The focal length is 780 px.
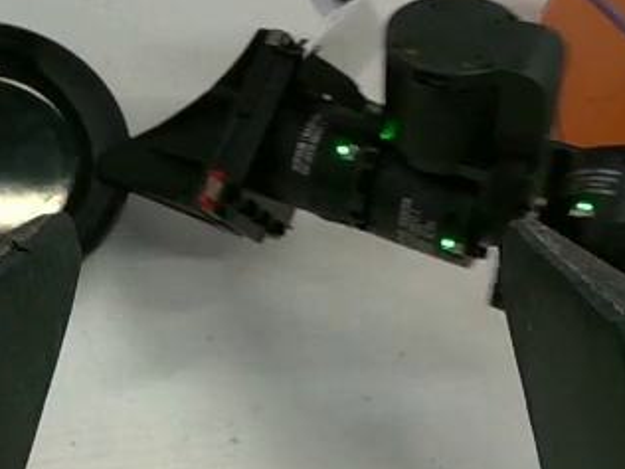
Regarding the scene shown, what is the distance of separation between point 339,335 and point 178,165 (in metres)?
0.14

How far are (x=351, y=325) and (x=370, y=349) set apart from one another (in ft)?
0.06

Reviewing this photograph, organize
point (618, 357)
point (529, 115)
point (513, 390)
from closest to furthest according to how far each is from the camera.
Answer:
point (618, 357)
point (529, 115)
point (513, 390)

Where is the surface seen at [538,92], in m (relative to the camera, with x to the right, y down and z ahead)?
(0.084, -0.053, 0.284)

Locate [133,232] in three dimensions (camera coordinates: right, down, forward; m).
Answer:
(-0.102, -0.002, 0.445)

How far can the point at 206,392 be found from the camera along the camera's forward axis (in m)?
0.42

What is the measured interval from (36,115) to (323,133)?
0.17 meters

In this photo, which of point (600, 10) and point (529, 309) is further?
point (600, 10)

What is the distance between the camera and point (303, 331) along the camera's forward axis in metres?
0.45

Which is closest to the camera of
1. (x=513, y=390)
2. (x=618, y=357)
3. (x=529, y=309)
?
(x=618, y=357)

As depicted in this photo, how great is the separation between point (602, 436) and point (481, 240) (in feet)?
0.80

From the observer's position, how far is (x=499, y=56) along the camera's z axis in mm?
285

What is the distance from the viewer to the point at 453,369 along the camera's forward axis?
47.8 centimetres

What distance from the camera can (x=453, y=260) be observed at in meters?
0.35

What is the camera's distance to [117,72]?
1.627 feet

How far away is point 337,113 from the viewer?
36.8 centimetres

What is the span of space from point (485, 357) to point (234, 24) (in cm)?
28.7

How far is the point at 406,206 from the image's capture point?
1.141 feet

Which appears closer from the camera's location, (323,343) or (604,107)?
(323,343)

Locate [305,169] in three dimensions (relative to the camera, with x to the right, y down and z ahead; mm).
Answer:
(-3, -31, 364)

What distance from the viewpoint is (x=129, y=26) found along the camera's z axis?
517 mm

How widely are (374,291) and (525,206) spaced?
0.568 ft

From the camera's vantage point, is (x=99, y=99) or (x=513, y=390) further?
(x=513, y=390)
